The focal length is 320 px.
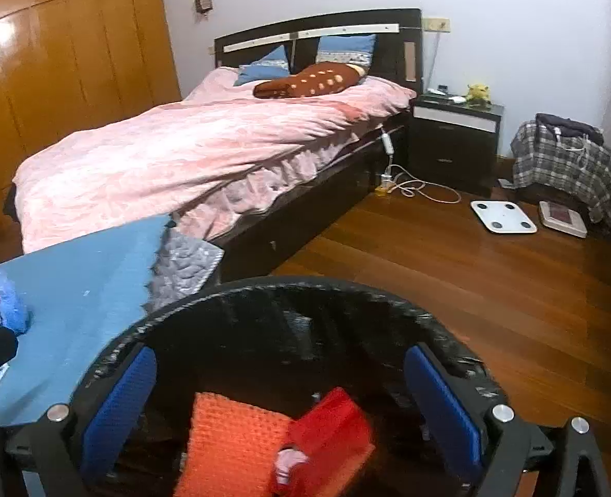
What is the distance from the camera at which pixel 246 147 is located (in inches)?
37.12

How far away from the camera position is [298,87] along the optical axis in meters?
1.412

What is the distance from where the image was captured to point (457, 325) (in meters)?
0.866

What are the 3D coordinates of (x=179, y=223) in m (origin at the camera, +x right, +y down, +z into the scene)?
(-0.331, -0.068, 0.791)

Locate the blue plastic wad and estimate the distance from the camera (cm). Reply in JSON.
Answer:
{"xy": [11, 308], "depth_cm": 27.9}

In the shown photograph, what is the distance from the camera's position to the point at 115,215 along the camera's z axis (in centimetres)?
67.0

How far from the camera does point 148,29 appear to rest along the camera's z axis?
2.558 meters

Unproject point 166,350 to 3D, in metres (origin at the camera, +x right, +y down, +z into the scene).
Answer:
(-0.140, 0.103, 0.287)

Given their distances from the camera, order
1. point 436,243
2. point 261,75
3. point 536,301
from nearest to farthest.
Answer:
point 536,301, point 436,243, point 261,75

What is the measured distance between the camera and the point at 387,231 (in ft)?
4.307

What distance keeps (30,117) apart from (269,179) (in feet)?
9.127

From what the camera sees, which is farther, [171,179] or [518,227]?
[518,227]

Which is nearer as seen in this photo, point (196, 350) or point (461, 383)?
point (461, 383)

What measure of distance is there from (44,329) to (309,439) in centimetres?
36.1

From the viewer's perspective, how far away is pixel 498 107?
1.385 metres

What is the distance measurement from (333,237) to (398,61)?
125.5 cm

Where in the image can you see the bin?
(383, 291)

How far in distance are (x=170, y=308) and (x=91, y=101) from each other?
10.801 ft

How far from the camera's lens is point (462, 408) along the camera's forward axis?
72 millimetres
